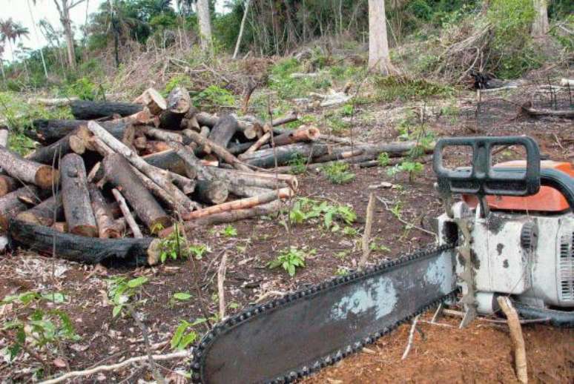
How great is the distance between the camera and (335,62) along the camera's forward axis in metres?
19.0

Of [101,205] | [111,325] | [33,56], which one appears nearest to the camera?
[111,325]

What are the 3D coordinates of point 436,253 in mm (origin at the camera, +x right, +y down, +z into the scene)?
(676, 277, 2246)

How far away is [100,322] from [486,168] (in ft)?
7.95

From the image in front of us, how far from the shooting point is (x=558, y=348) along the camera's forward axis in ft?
7.66

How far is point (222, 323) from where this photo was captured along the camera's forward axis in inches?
62.0

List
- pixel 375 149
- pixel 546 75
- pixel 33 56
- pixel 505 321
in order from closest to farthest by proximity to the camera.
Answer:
pixel 505 321 → pixel 375 149 → pixel 546 75 → pixel 33 56

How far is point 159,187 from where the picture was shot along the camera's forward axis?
4.91 metres

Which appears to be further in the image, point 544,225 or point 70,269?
point 70,269

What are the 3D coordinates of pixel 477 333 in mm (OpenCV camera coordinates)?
(927, 690, 2410)

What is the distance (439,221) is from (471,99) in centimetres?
1018

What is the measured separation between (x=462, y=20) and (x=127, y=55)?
33.3 feet

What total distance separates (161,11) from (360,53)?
84.2ft

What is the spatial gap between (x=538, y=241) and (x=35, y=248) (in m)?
3.75

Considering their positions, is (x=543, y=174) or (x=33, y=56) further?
(x=33, y=56)

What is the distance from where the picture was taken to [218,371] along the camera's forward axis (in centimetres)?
161

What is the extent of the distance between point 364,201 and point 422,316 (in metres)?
2.71

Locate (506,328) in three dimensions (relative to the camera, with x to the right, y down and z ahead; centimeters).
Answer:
(106, 66, 240)

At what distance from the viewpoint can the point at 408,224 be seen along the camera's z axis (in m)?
4.48

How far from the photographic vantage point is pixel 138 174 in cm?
501

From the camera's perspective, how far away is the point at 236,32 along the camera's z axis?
1373 inches

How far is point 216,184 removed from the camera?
5035mm

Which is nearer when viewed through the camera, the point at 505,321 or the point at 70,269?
the point at 505,321
